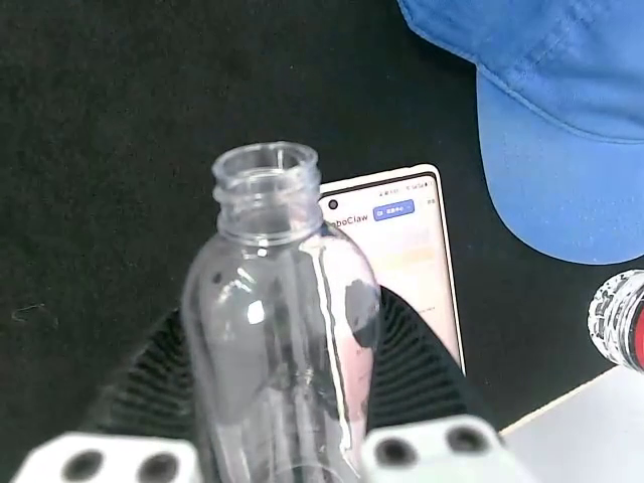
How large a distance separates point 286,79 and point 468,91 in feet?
0.327

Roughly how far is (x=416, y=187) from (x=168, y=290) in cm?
13.6

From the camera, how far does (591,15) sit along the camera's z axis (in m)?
0.177

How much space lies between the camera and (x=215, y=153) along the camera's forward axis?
8.48 inches

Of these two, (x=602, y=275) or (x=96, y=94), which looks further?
(x=602, y=275)

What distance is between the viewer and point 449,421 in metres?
0.082

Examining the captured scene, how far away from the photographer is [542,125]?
0.236 meters

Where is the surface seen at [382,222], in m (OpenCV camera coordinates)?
(0.035, -0.008, 0.239)

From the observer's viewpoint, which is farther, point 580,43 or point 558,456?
point 558,456

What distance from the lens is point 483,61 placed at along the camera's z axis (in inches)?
8.64

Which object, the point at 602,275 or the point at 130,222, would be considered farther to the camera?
the point at 602,275

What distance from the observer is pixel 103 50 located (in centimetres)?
19.8

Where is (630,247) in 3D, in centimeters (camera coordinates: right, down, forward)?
(17.8, 0.6, 26.0)

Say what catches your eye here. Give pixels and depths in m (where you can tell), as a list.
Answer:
- phone [401, 252]: 0.244 m
- clear bottle [271, 302]
- blue cap [543, 122]: 0.234 m

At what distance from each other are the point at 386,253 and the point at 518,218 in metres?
0.083

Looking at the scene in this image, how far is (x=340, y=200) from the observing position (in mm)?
232

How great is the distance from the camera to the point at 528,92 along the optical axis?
0.223 m

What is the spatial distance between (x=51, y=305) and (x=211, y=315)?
0.451 ft
